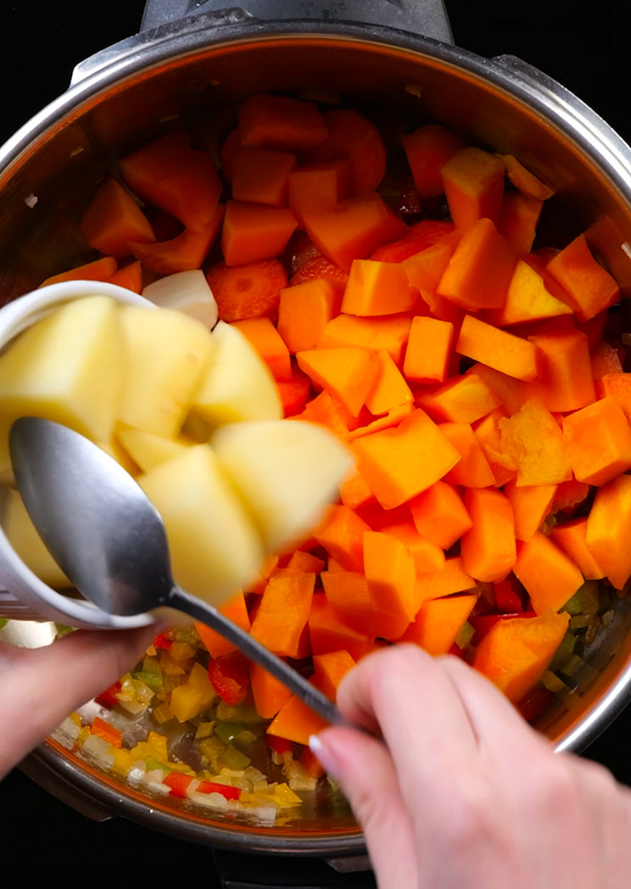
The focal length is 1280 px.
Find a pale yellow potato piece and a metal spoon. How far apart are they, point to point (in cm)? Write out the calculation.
Pale yellow potato piece: at (203, 524), depth ≈ 35.9 cm
Metal spoon: at (118, 539), depth ≈ 34.7 cm
Gap across the image ≈ 2.2 cm
Depth gap = 35.9 − 34.7 = 1.2 cm
Straight-line distance = √(gap across the image² + depth gap²) = √(2.2² + 1.2²) = 2.5 cm
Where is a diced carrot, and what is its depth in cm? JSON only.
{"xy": [352, 228], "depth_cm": 50.9}
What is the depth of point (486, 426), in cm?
50.3
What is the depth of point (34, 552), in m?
0.358
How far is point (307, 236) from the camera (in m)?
0.531
